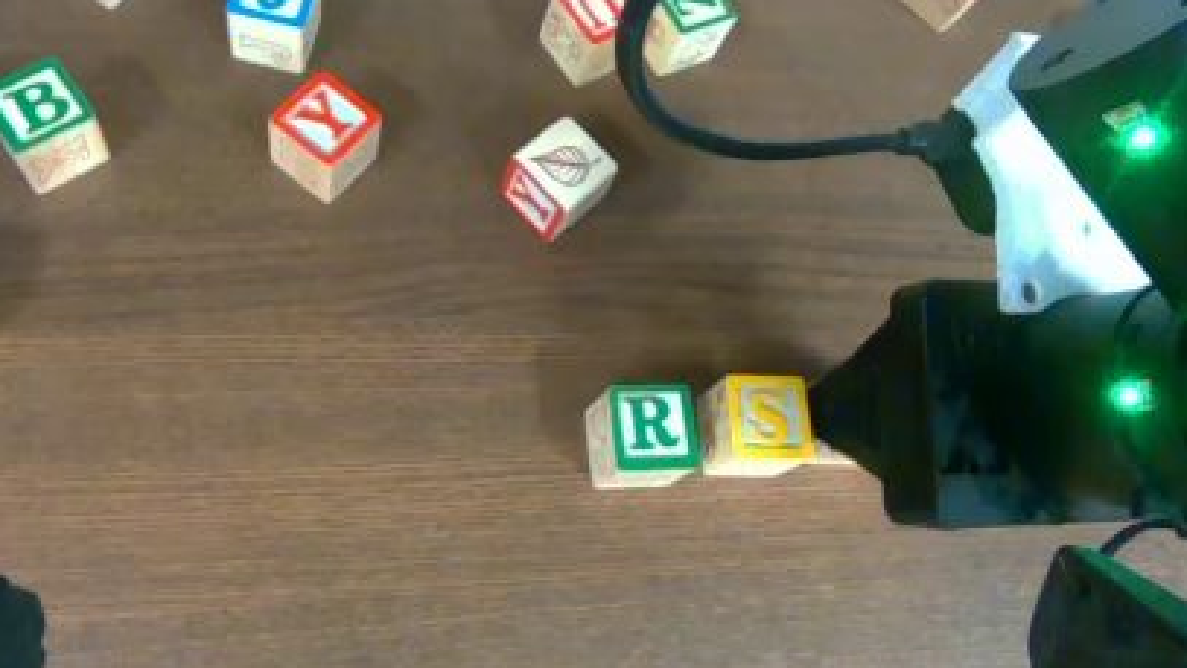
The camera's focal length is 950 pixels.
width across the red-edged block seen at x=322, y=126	3.7 centimeters
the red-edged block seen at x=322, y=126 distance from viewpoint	34.5 centimeters
